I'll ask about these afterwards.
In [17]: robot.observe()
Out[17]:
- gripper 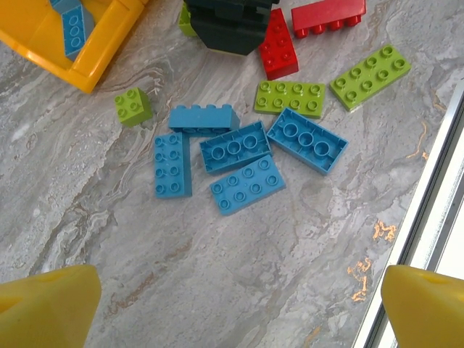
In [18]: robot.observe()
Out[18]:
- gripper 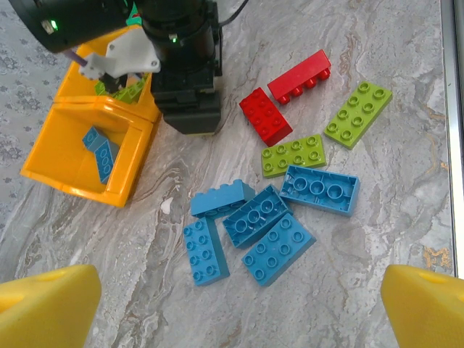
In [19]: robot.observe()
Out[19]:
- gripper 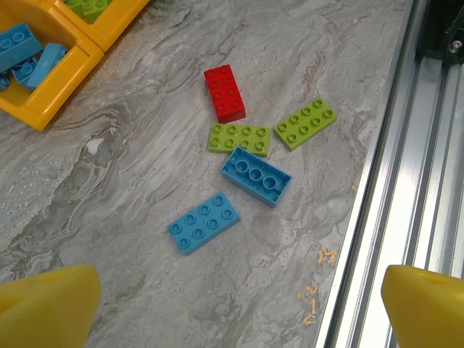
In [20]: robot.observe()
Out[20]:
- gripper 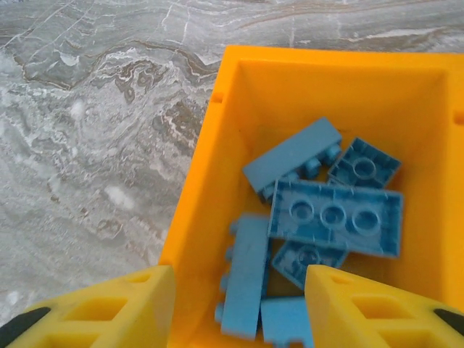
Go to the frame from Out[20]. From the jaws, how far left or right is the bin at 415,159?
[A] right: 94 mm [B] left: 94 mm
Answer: A
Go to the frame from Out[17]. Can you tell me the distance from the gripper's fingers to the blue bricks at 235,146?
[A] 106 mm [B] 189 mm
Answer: B
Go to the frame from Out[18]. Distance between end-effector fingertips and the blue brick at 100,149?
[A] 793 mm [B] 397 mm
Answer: B
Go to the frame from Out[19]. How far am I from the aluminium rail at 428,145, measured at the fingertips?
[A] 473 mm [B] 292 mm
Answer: B
